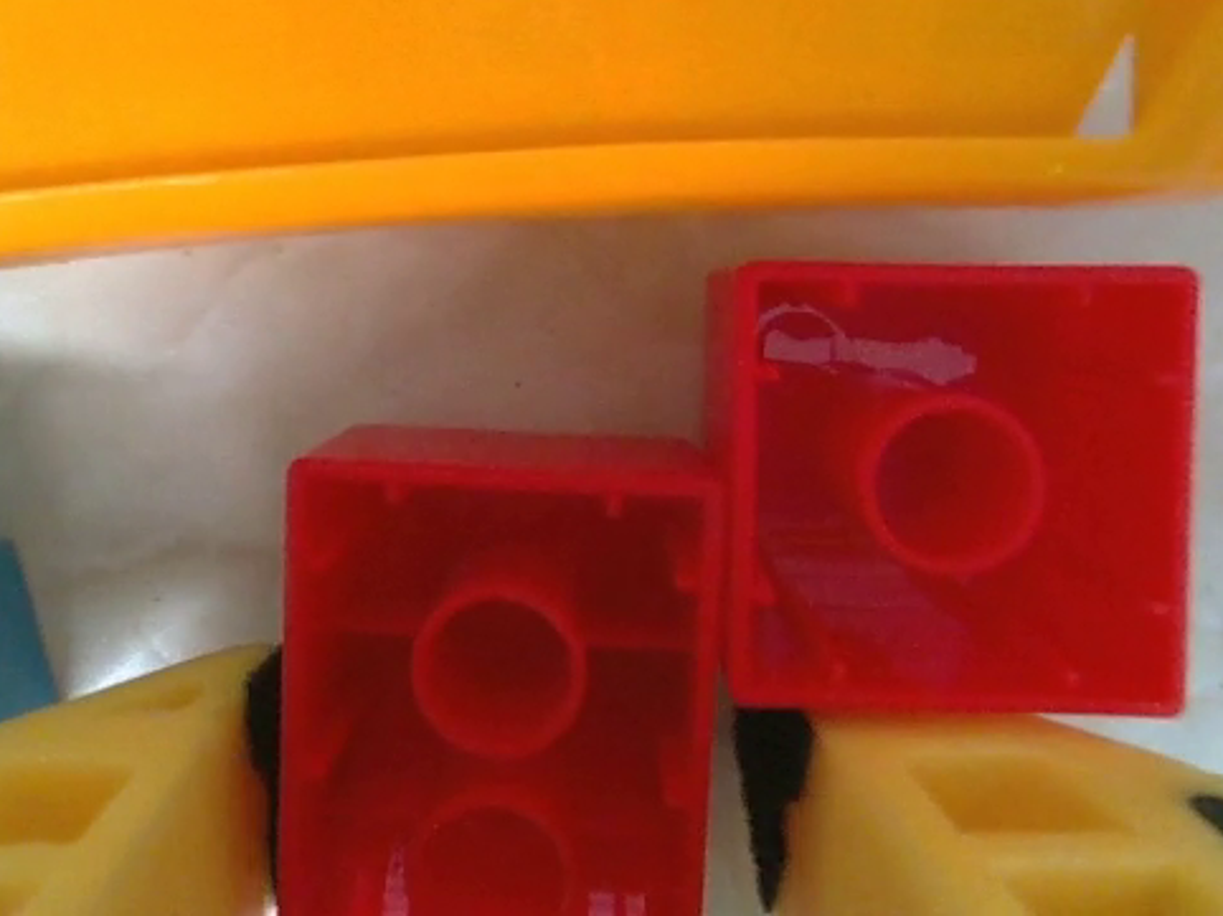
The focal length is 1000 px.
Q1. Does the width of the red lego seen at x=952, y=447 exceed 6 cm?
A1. No

